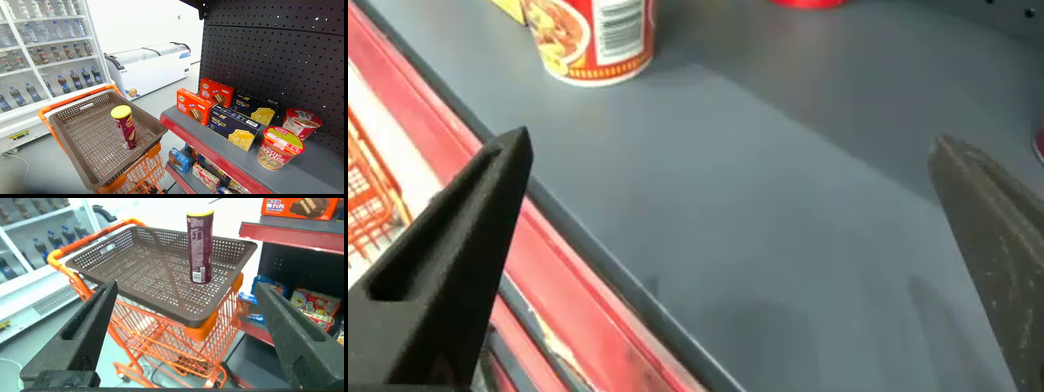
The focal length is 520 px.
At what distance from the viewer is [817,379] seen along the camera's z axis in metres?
0.161

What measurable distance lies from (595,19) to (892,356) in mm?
185

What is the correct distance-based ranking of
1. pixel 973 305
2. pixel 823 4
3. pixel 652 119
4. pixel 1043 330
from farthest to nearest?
pixel 823 4 > pixel 652 119 > pixel 973 305 > pixel 1043 330

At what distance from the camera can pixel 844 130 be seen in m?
0.230

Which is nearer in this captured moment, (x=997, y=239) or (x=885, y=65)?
(x=997, y=239)

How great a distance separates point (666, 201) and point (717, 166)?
0.090 ft

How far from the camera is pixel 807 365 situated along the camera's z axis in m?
0.164

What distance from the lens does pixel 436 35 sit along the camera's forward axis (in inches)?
11.82

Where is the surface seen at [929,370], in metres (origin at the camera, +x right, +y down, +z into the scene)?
(0.071, 0.053, 0.161)

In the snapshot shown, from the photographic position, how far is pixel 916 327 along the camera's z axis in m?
0.169

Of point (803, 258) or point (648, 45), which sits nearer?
point (803, 258)

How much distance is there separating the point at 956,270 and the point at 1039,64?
0.150 metres

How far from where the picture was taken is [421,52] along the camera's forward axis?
29.0cm

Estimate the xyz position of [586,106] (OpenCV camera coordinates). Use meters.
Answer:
(-0.054, -0.044, 0.251)

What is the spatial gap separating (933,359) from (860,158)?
0.281ft

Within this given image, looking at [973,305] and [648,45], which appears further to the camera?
[648,45]

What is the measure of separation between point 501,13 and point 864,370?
0.939 feet

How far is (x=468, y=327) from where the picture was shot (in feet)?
0.291

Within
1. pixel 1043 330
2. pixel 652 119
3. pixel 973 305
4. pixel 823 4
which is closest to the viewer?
pixel 1043 330

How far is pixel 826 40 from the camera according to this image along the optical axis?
0.284m

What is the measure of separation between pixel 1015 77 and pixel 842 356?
18.3 centimetres

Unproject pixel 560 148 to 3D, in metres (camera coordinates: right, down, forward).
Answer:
(-0.061, -0.021, 0.233)

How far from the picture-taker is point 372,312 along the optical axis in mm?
74
